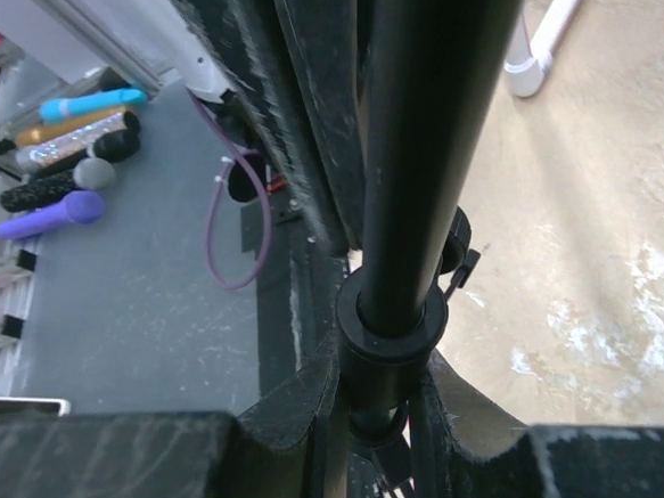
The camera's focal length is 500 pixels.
Pixel (560, 128) is farther from the camera than pixel (434, 383) by 36.9 centimetres.
Depth-wise, of pixel (551, 193) and pixel (210, 3), the nearer is pixel (210, 3).
Of pixel (59, 401) and pixel (235, 402), the more distant from the viewpoint is pixel (59, 401).
